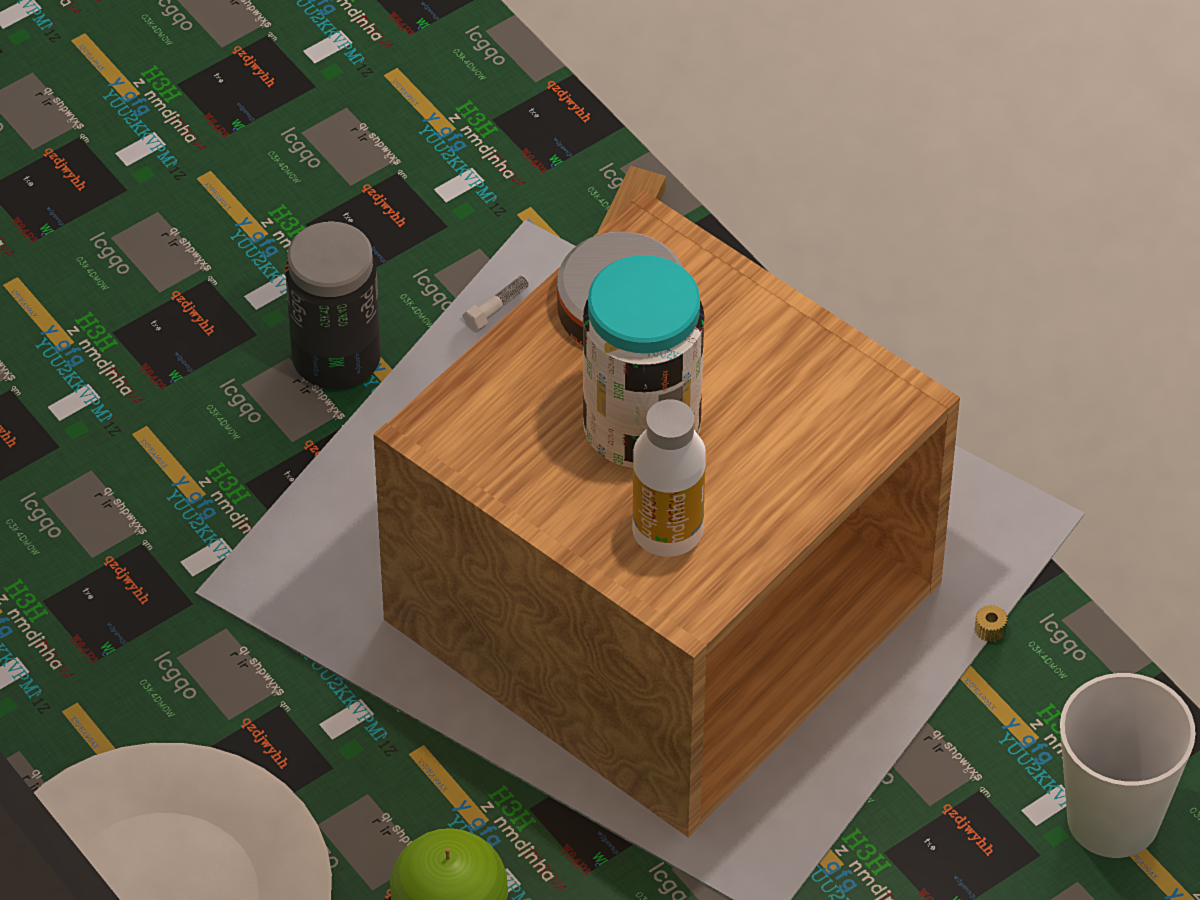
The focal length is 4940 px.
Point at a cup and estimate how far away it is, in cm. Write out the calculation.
Pixel: (1122, 760)
Edge pixels: (1127, 673), (1127, 856)
Apparent span = 856 - 673 = 183 px
Actual span: about 12.7 cm
Distance from the camera = focal length * actual span / apparent span = 4940 * 12.7 / 183 = 342.8 cm
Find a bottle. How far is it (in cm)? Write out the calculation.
Pixel: (668, 481)
Edge pixels: (633, 477), (704, 478)
Apparent span = sqrt((704 - 633)^2 + (478 - 477)^2) = 71 px
Actual span: about 4.5 cm
Distance from the camera = focal length * actual span / apparent span = 4940 * 4.5 / 71 = 313.1 cm
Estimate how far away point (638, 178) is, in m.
3.611
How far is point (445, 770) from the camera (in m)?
3.318
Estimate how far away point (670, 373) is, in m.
3.123
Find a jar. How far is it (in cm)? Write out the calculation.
Pixel: (639, 350)
Edge pixels: (643, 255), (643, 431)
Apparent span = 431 - 255 = 176 px
Actual span: about 11.5 cm
Distance from the camera = focal length * actual span / apparent span = 4940 * 11.5 / 176 = 322.8 cm
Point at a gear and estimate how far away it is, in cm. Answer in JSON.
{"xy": [991, 623], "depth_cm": 337.1}
